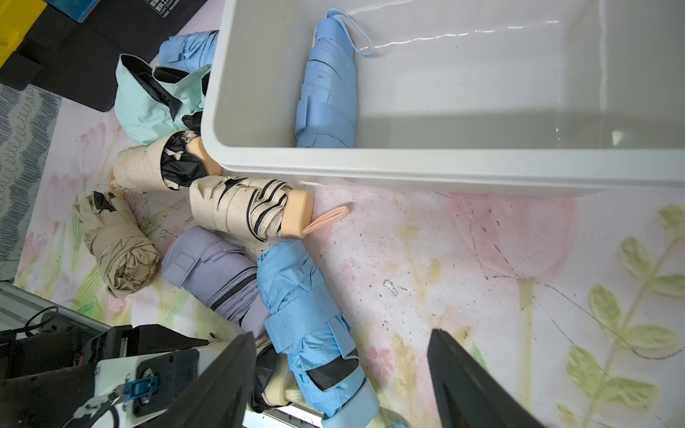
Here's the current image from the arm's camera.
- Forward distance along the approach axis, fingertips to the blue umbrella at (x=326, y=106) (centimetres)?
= 19
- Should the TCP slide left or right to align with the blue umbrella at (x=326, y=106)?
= left
